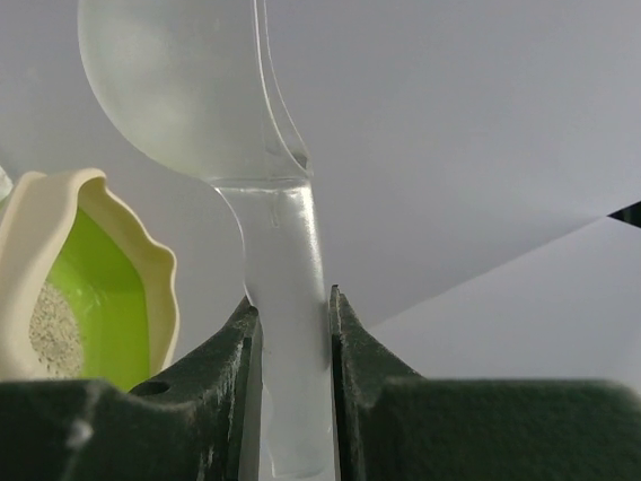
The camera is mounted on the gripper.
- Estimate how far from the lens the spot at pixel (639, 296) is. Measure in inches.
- 31.6 inches.
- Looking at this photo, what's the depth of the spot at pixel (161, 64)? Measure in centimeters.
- 11.1 centimeters.
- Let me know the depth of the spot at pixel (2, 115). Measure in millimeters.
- 643 millimeters.
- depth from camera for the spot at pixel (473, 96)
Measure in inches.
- 29.2 inches.
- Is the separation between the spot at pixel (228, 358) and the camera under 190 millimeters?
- Yes.
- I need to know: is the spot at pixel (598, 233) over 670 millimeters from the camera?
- Yes.
